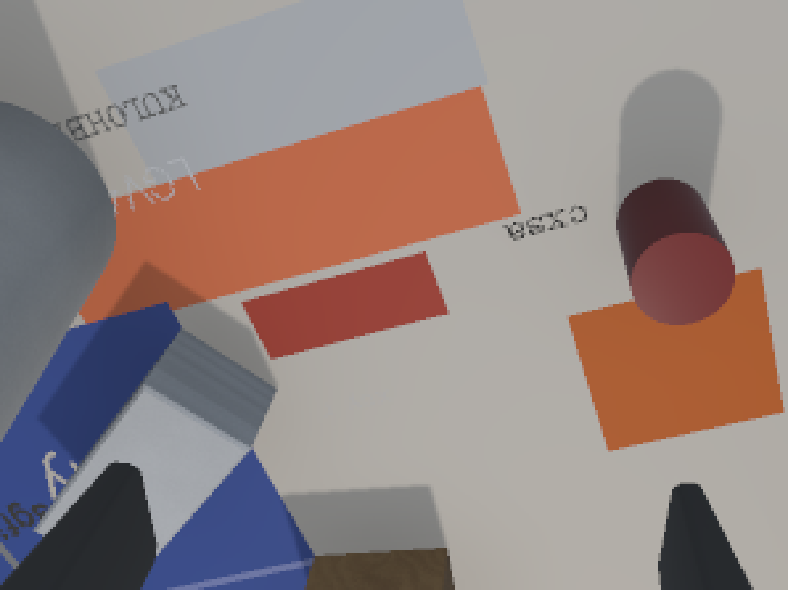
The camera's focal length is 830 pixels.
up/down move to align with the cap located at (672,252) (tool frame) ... 0.2 in up
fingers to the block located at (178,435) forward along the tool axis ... 3.2 in
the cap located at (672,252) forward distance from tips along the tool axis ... 2.9 in
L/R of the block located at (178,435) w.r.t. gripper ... left
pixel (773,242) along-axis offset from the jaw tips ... 4.2 in
